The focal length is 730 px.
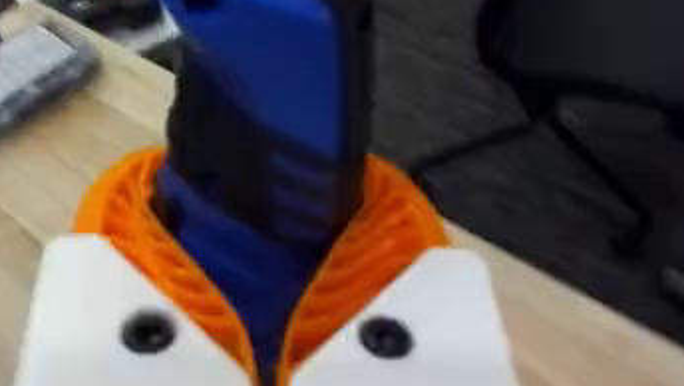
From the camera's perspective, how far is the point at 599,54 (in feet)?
5.089

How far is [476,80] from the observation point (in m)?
2.321

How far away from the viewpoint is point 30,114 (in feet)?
3.059

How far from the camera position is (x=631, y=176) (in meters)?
2.026

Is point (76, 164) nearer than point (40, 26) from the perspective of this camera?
Yes

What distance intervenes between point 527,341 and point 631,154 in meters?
1.523

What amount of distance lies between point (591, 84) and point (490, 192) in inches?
21.39

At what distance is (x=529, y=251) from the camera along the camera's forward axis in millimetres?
1869

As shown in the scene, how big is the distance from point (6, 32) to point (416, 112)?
1371 millimetres

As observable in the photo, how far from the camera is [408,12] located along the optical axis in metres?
2.579

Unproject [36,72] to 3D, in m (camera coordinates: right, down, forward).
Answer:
(-0.416, -0.164, 0.942)

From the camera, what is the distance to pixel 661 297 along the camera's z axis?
1.771m

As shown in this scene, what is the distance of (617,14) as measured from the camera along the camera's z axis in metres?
1.648

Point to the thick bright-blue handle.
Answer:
(257,82)

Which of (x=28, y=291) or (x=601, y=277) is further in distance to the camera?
(x=601, y=277)

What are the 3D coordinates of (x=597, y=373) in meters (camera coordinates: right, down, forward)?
(0.219, 0.155, 0.678)

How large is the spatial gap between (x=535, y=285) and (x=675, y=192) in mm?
1404

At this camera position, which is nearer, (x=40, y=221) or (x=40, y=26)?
(x=40, y=221)
